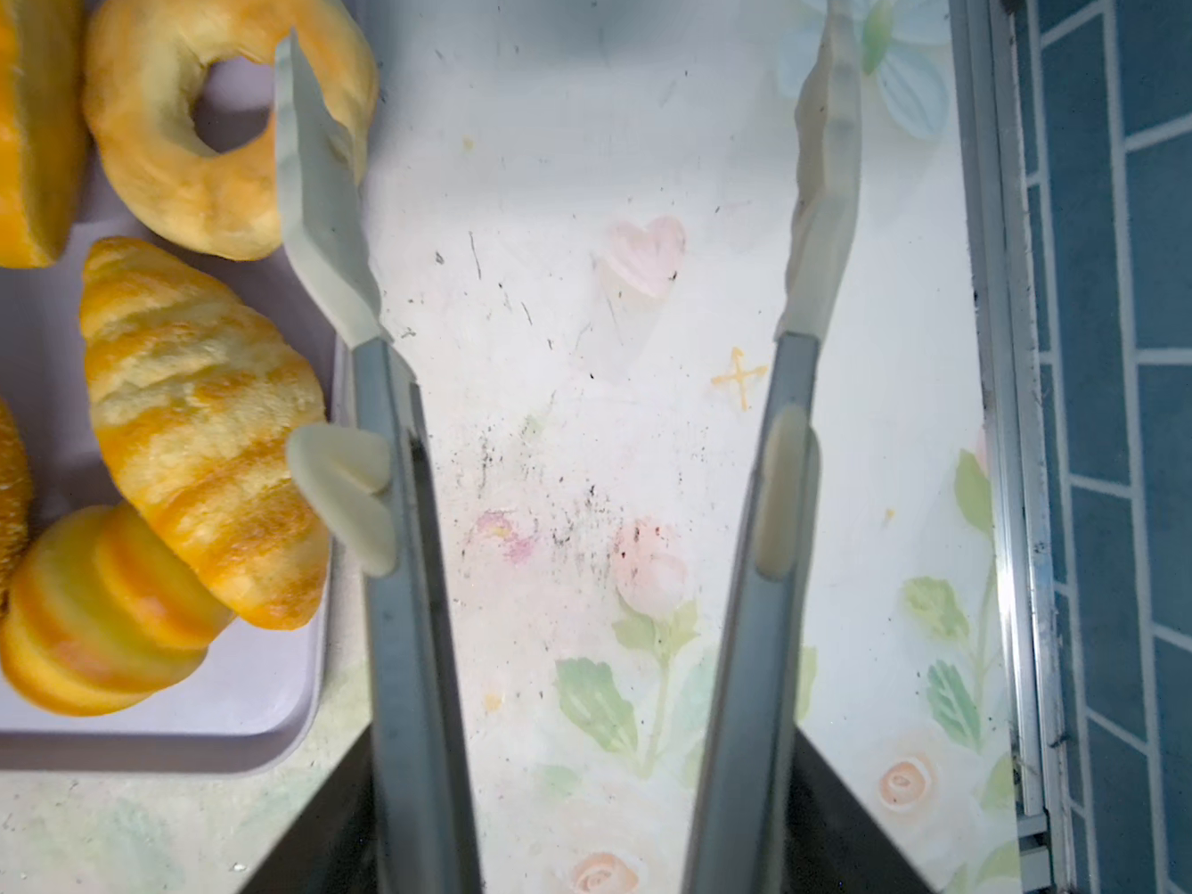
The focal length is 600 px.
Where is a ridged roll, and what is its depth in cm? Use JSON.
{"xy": [97, 629], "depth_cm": 19.9}
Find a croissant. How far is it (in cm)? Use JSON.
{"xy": [200, 415], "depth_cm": 19.1}
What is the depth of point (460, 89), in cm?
25.2
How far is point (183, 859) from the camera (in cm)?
25.5
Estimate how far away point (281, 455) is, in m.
0.204
